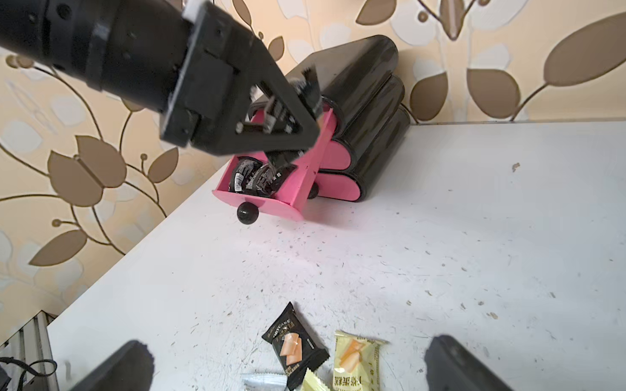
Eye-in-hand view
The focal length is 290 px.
Prompt: Is the point at (591, 76) in excess of 67 cm from the lens?
Response: no

Prompt: Report the depth value at the point at (154, 78). [centimetres] Tell me briefly.
Response: 14.9 cm, roughly.

Prompt: What's the distance from my viewpoint to the point at (369, 105)? [centimetres] Tell me briefly.
Response: About 47.2 cm from the camera.

Prompt: I'm trying to figure out how much farther back the point at (96, 353) is than the point at (317, 358). Any idea? [centimetres] Tell me briefly.
Response: That's about 12.5 cm.

Prompt: The point at (547, 115) is how far from the camera? [centimetres] Tell me briefly.
Response: About 50.1 cm from the camera.

